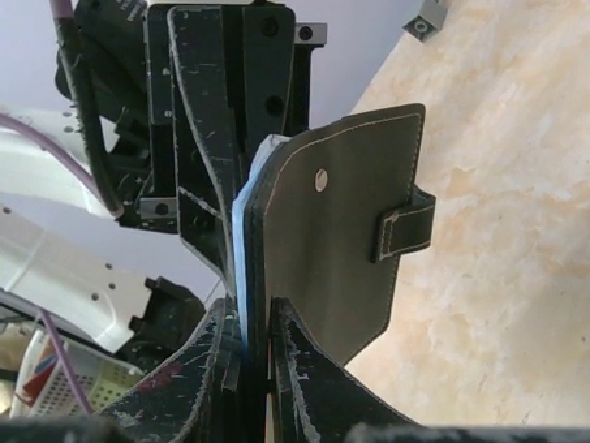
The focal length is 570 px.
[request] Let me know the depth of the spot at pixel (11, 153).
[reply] 36.7 centimeters
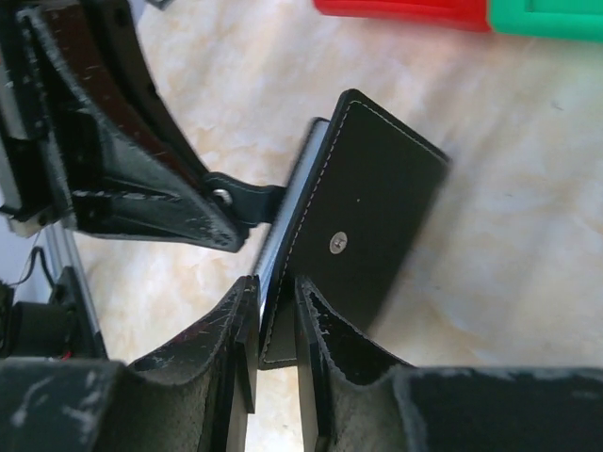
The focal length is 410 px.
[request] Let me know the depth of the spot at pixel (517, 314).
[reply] 16.5 centimeters
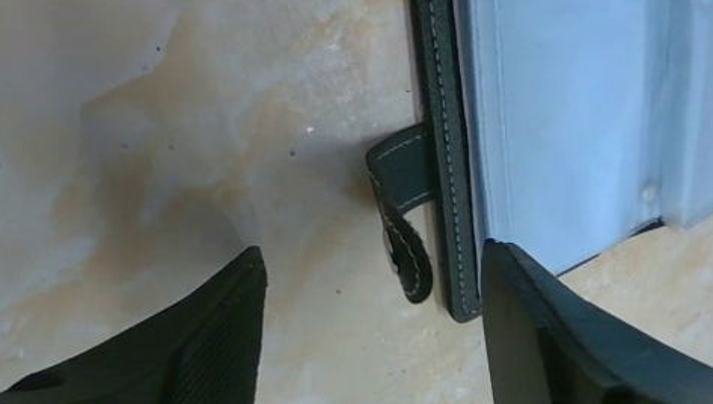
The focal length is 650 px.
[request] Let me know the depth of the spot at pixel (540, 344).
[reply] 9.9 centimeters
